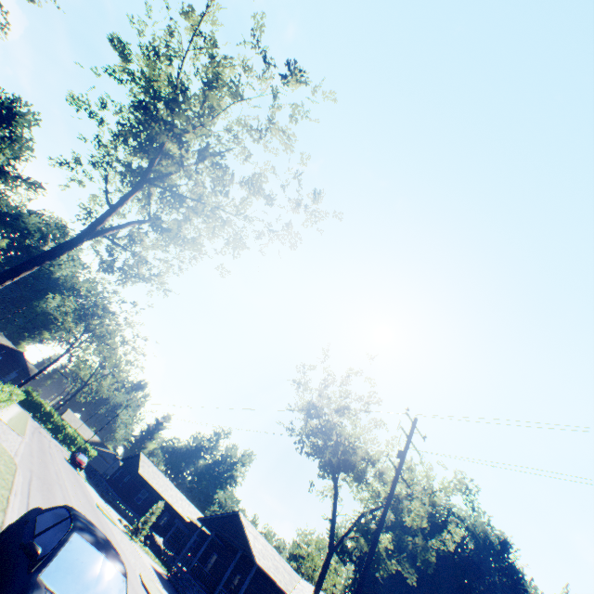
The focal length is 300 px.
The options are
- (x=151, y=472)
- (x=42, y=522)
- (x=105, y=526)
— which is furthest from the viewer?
(x=151, y=472)

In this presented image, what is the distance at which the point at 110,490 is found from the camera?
44156 mm

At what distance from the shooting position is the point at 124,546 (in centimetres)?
2075

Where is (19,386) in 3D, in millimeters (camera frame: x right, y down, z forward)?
(-43638, 14107, 46781)

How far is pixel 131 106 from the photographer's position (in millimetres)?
18875

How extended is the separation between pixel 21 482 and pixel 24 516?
11.0 metres

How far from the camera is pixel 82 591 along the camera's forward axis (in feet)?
13.6

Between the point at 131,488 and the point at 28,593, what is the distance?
4946cm

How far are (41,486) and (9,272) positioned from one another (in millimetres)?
11099

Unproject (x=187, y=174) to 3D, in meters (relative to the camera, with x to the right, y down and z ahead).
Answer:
(-7.25, -8.05, 19.58)

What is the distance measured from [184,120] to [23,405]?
72.3 meters

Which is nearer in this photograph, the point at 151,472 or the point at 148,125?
the point at 148,125

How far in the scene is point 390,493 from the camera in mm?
12617

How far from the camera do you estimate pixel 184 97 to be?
55.9 ft

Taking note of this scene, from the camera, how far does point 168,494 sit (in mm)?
45188

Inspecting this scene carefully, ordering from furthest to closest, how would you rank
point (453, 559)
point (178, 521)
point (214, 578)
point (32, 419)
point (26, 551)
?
point (32, 419) > point (178, 521) > point (453, 559) > point (214, 578) > point (26, 551)

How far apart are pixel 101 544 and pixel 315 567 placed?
9247cm

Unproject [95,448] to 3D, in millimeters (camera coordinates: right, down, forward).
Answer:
(-49915, 37522, 73438)

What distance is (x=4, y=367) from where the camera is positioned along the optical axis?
224 ft

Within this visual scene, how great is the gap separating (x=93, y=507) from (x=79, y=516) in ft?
86.4

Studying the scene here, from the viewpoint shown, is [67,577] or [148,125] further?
[148,125]

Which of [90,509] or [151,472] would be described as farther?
[151,472]

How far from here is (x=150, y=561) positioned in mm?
25031
